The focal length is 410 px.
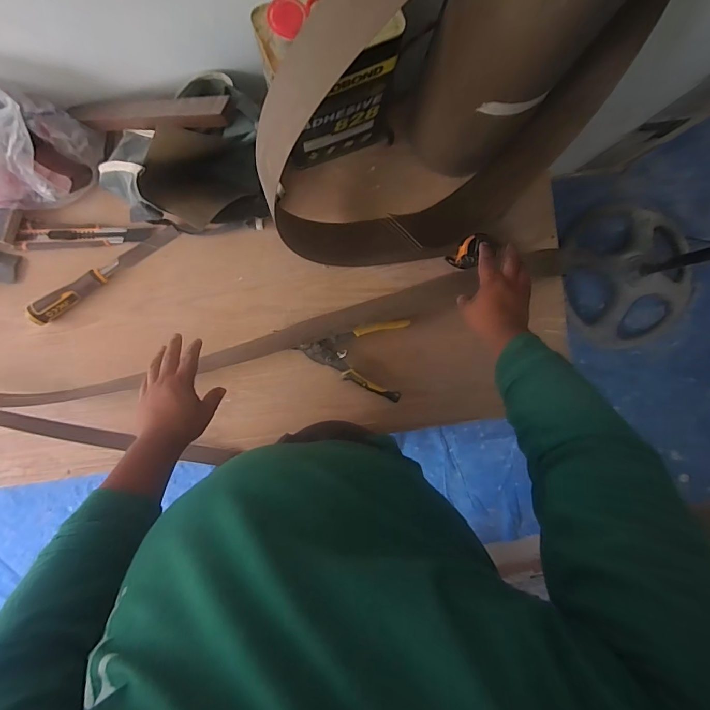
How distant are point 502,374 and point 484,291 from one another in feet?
0.481

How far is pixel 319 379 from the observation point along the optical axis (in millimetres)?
728

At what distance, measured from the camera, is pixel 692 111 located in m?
1.053

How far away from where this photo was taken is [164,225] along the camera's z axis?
692mm

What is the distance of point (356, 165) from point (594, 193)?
979 mm

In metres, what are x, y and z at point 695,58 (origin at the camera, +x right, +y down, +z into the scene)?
(0.759, -0.662, 0.908)

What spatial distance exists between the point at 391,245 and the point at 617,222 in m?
1.058

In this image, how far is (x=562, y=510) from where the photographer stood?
0.296m

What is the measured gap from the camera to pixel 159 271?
705mm

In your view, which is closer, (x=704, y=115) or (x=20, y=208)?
(x=20, y=208)

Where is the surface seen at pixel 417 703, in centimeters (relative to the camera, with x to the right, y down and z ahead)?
(2.5, 13.6, 15.9)

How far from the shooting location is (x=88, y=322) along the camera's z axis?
2.296ft

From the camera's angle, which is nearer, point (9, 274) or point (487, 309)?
point (487, 309)

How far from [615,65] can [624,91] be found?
1.902 feet

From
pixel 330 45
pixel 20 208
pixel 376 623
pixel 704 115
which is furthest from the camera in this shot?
pixel 704 115

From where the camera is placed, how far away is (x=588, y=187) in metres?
1.301

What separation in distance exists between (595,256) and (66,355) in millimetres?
1472

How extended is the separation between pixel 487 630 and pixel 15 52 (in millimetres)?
882

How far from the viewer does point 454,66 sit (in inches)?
19.99

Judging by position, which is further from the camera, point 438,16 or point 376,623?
point 438,16

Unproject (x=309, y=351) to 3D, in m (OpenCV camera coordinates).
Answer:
(-0.079, -0.006, 0.714)

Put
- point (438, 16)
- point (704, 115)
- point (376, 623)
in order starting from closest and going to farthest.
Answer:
point (376, 623)
point (438, 16)
point (704, 115)

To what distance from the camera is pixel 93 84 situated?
66.0 cm
